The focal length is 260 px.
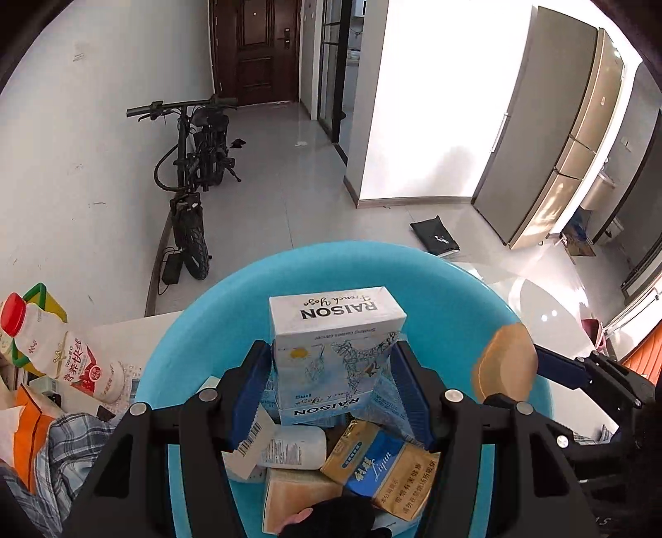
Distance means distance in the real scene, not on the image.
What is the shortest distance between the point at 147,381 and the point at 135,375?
19.7 cm

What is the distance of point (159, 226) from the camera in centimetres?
128.2

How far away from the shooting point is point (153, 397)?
117 millimetres

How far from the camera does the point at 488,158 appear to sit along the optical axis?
4.680 feet

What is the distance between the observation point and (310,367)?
0.344 feet

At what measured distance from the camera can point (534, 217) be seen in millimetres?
1216

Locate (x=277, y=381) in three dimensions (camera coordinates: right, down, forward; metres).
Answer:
(-0.025, 0.046, 0.108)

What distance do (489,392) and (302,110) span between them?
3.653m

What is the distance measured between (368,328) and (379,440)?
0.116 meters

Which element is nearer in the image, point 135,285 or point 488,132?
point 135,285

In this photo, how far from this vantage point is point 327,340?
0.324 feet

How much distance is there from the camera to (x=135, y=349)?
0.862ft

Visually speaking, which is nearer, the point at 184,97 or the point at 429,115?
the point at 429,115

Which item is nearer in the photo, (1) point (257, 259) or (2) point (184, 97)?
(1) point (257, 259)

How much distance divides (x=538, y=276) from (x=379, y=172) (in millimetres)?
1328

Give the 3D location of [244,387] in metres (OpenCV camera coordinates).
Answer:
(-0.031, 0.039, 0.082)

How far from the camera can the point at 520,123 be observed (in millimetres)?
1023

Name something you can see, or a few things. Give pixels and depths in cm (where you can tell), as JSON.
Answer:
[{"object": "electric bike", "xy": [195, 174]}, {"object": "round blue basin", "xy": [248, 286], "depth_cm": 15.5}, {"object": "red-capped milk bottle", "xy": [54, 348]}, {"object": "upright white-and-blue RAISON box", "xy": [335, 331], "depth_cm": 9.7}, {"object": "orange packet", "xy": [29, 431]}, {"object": "black bag", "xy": [435, 238], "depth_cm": 141.0}]
